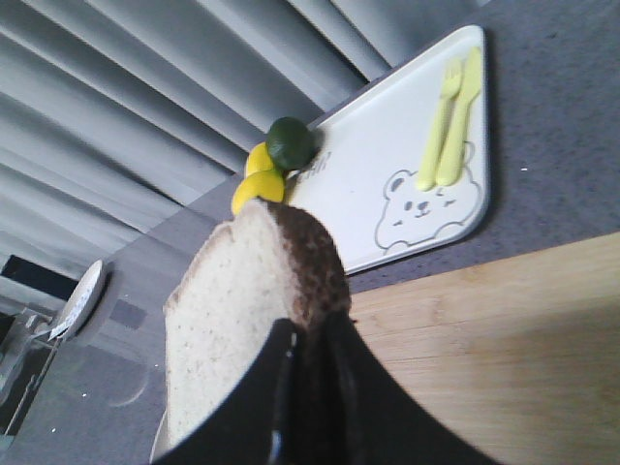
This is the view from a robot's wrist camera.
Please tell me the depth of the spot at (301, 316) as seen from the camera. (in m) ~0.107 metres
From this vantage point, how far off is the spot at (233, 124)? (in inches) ~32.1 inches
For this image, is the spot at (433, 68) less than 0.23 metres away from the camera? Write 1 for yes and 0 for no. 0
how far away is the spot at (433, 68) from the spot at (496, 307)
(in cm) ~32.5 centimetres
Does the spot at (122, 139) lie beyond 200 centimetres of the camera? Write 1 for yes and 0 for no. 0
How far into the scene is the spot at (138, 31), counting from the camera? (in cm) ~66.4 centimetres
